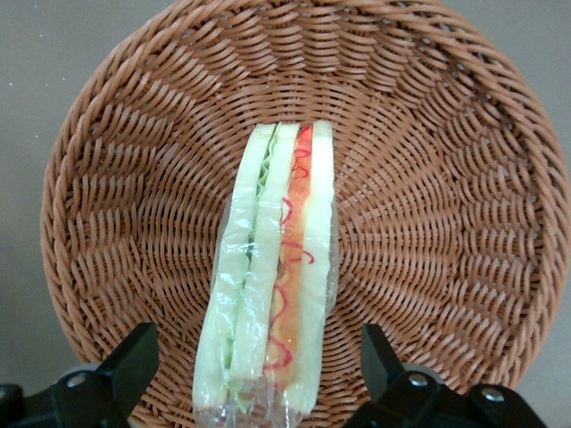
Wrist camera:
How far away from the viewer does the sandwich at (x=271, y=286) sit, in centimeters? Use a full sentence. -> Along the camera's viewing axis, the sandwich at (x=271, y=286) is 14 centimetres out.
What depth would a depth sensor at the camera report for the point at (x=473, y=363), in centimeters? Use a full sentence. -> The point at (x=473, y=363) appears at a camera distance of 21 centimetres.
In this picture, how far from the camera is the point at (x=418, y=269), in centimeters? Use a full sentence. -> From where the picture was taken, the point at (x=418, y=269) is about 23 centimetres away.
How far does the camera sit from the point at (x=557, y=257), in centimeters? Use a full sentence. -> The camera sees the point at (x=557, y=257) at a depth of 19 centimetres.
